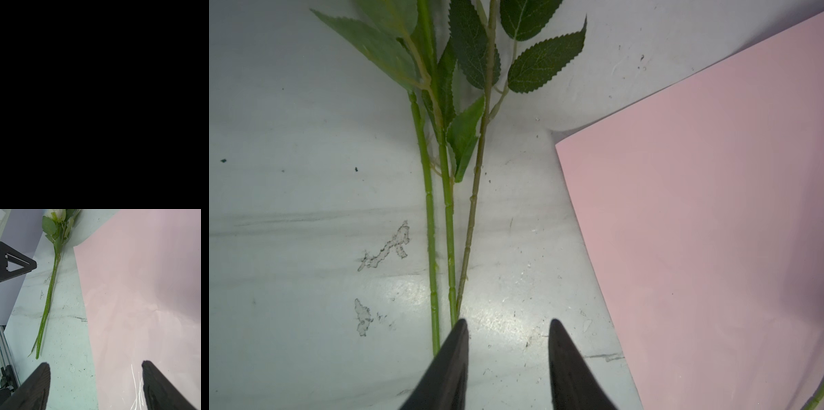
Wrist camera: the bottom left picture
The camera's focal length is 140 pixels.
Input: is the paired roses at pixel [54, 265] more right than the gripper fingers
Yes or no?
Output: No.
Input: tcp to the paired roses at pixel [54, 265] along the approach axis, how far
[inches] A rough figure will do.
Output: 13 in.
